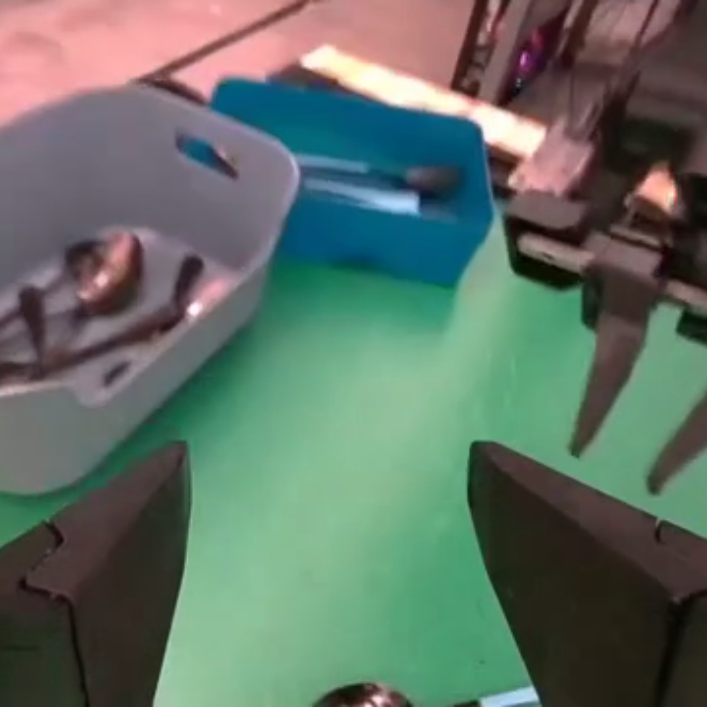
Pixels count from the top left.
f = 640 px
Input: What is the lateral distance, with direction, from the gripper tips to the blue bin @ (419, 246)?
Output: 0.102 meters to the right
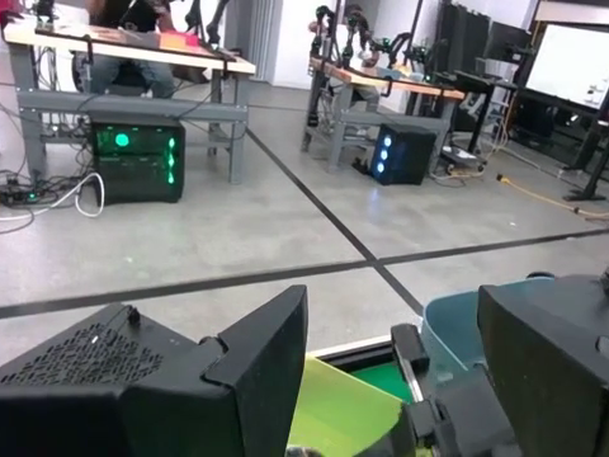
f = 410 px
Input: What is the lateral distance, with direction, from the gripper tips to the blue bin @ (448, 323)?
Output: 0.095 meters to the right
